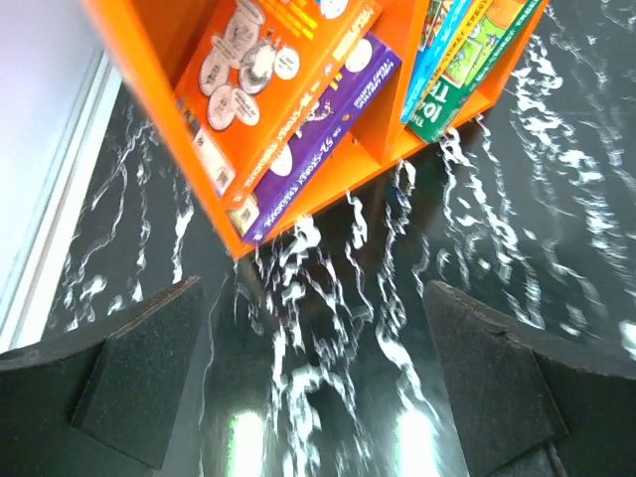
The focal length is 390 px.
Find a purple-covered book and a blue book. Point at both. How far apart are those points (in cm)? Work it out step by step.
Purple-covered book: pixel (372, 64), depth: about 27.5 cm
Blue book: pixel (427, 59), depth: about 32.0 cm
Gap across the image: about 5.8 cm
Depth gap = 32.0 - 27.5 = 4.5 cm
Straight-line distance = sqrt(gap across the image^2 + depth gap^2) = sqrt(5.8^2 + 4.5^2) = 7.3 cm
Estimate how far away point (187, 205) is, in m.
0.400
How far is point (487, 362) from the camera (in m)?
0.099
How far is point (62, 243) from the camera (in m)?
0.386
